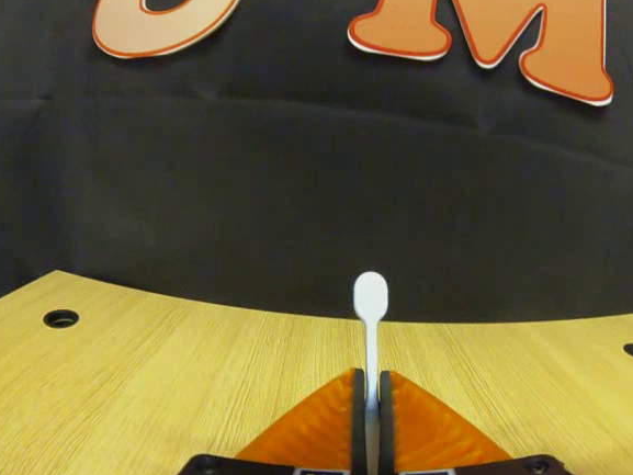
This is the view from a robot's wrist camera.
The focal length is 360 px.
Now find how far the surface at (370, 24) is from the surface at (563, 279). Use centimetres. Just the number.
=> 49.4
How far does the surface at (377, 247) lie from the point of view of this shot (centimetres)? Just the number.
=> 44.2
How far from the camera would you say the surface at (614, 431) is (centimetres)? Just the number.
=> 20.7
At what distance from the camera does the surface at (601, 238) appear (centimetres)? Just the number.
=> 41.2
